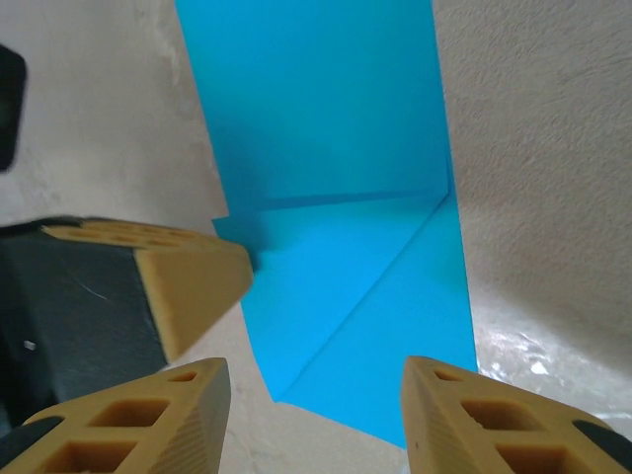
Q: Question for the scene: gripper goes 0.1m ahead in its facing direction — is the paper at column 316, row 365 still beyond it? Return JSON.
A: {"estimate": false}
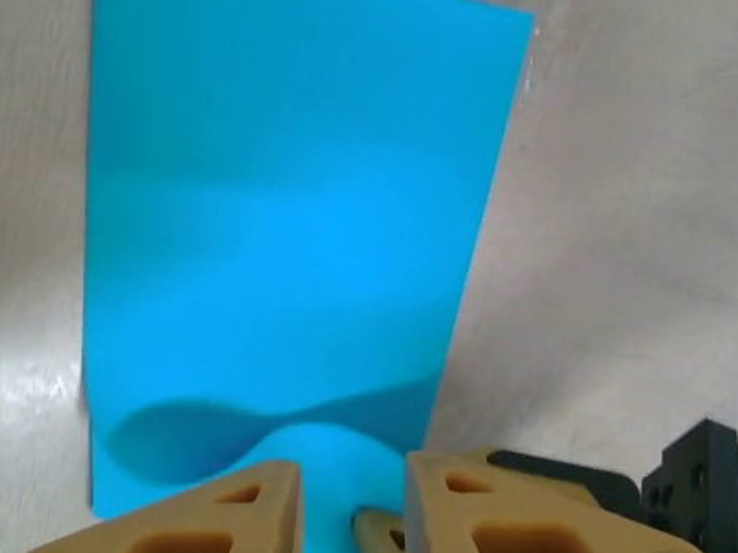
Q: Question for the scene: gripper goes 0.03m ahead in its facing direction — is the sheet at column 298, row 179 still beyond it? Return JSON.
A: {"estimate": true}
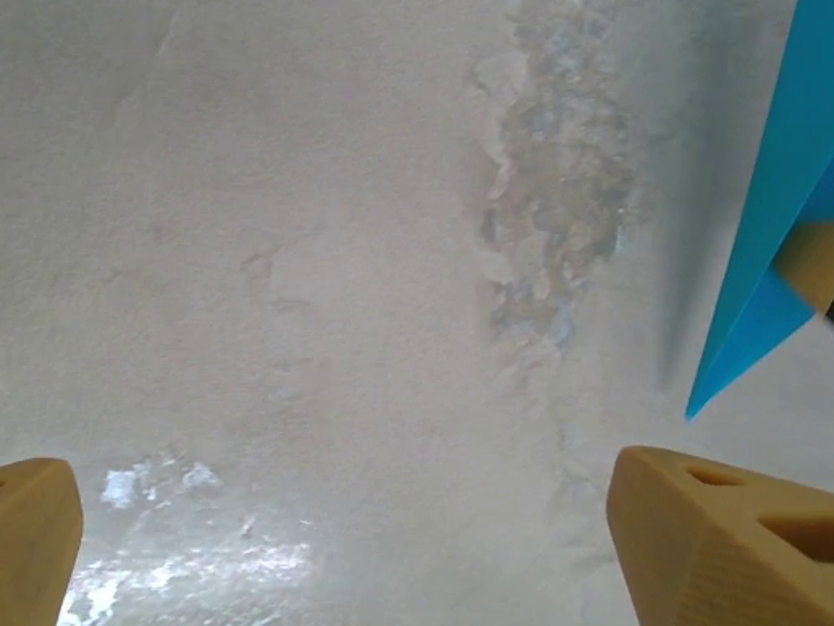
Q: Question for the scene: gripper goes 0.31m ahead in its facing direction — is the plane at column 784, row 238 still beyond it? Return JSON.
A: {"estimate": false}
